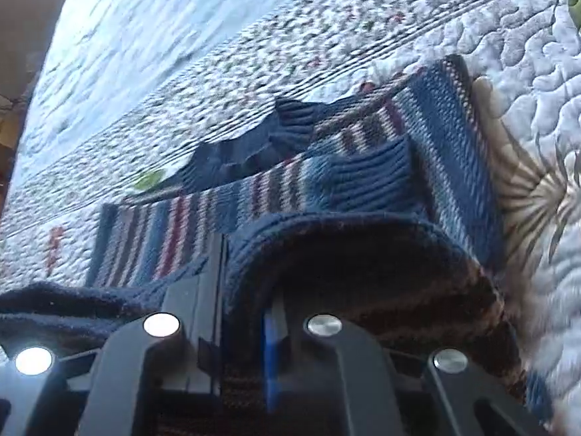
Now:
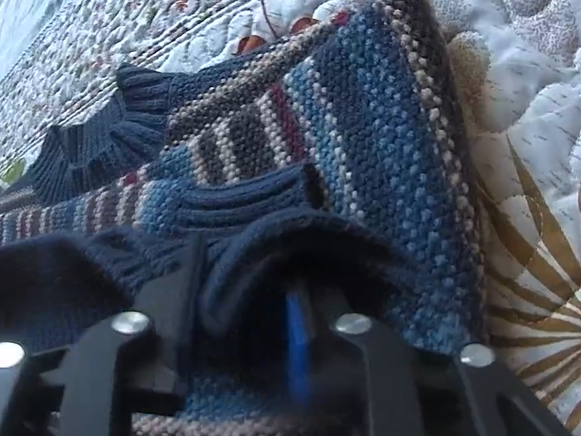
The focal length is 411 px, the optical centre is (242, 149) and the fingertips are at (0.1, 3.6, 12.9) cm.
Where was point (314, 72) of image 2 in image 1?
[410, 93]
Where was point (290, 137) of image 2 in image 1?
[396, 126]
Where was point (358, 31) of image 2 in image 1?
[431, 73]
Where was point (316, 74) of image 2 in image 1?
[411, 94]
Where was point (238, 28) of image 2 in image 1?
[358, 78]
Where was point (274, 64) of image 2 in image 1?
[385, 94]
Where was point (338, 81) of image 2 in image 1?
[421, 98]
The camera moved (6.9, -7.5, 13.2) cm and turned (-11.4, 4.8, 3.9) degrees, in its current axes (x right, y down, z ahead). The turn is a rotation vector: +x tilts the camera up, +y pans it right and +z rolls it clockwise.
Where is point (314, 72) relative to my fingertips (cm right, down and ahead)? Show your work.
Match in image 1: (410, 93)
Lens distortion: too large to triangulate
Depth by eye ~ 14.5 cm
Right of the camera = (x - centre x) * depth / focal length = (314 - 242) * 14.5 / 411 = 2.5 cm
Down from the camera = (y - centre y) * depth / focal length = (72 - 149) * 14.5 / 411 = -2.7 cm
From the fingertips = (right, down, depth) - fingertips = (2.5, -2.7, 14.5) - (0.1, 3.6, 12.9) = (2.4, -6.3, 1.6) cm
Between the fingers? no
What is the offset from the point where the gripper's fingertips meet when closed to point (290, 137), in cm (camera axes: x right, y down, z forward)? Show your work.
Match in image 1: (396, 126)
Lens distortion: small
With the camera's turn undone = (396, 126) rotated by (11.4, -4.8, -3.9) degrees = (358, 34)
Parallax in y = 34 - 137 = -103 px
Pixels from centre = 34 - 149 = -115 px
Depth = (focal length * move down - pixels from centre * move ahead) / parallax = (411 * (-7.5) - (-115) * 13.2) / (-103) = (-3082.5 - (-1518)) / (-103) = -1564.5 / (-103) = 15.2 cm
Right of the camera = (x - centre x) * depth / focal length = (290 - 242) * 15.2 / 411 = 1.8 cm
Down from the camera = (y - centre y) * depth / focal length = (137 - 149) * 15.2 / 411 = -0.4 cm
From the fingertips = (right, down, depth) - fingertips = (1.8, -0.4, 15.2) - (0.1, 3.6, 12.9) = (1.7, -4.0, 2.3) cm
Between the fingers? no
